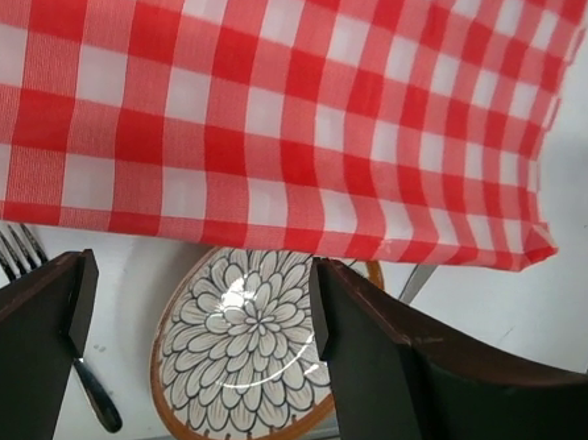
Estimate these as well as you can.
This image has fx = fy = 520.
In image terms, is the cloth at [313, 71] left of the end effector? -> No.
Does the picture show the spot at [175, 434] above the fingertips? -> No.
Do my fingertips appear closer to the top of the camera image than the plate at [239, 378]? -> Yes.
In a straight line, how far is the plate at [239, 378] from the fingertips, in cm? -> Distance is 29.8 centimetres.
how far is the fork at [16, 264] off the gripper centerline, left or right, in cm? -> Should be 12.1 centimetres to the left.
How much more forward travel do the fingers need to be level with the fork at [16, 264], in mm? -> 93 millimetres along the approach axis.
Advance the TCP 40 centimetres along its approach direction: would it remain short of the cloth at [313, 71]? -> No.
